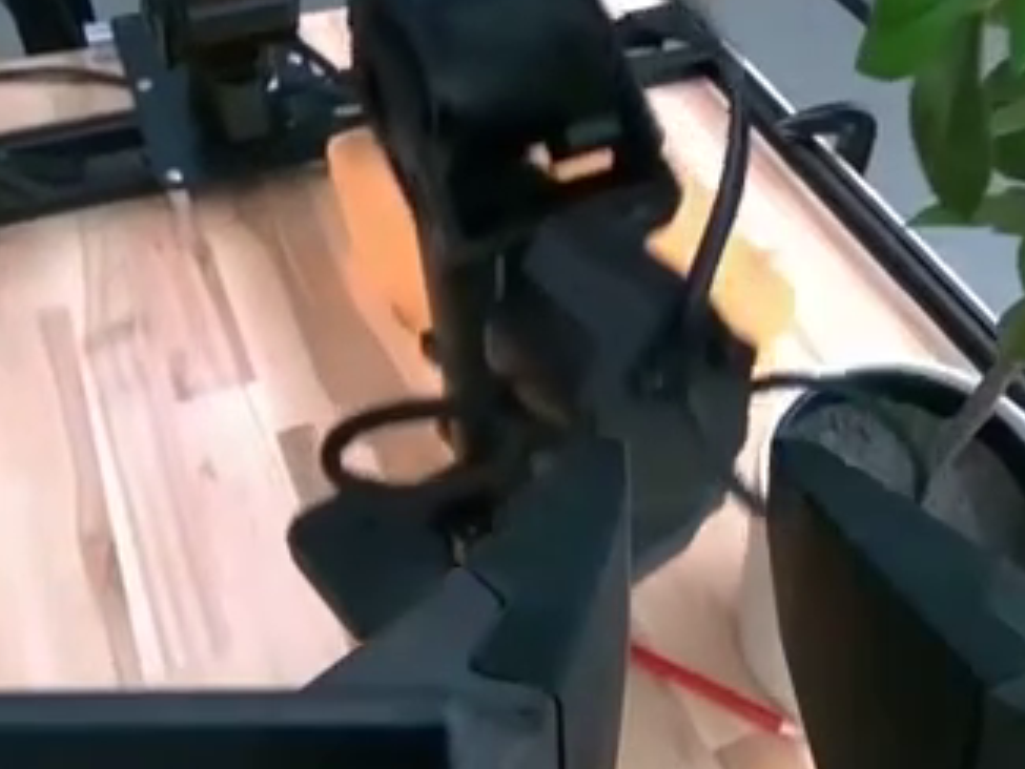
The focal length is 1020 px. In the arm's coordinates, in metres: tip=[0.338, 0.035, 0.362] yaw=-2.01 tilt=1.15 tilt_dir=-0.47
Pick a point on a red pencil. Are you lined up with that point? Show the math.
Red pencil: at (660, 666)
Where the gripper would land if it went straight down: below the image
Error right in the image ≈ 0.038 m
Error up in the image ≈ 0.163 m
Image right, in the arm's axes = (cos(yaw), sin(yaw)) = (cos(-2.01), sin(-2.01)) = (-0.425, -0.905)
Image up, in the arm's axes = (-sin(yaw), cos(yaw)) = (0.905, -0.425)
Move = error right × image right + error up × image up = 0.038 × (-0.425, -0.905) + 0.163 × (0.905, -0.425) = (0.131, -0.104) m
Target = tip + move = (0.338, 0.035) + (0.131, -0.104) = (0.469, -0.069) m
Length of the move = √(0.131² + (-0.104)²) = 0.167 m
Lined up (within 0.02 m)? 0.167 ≥ 0.02, so no
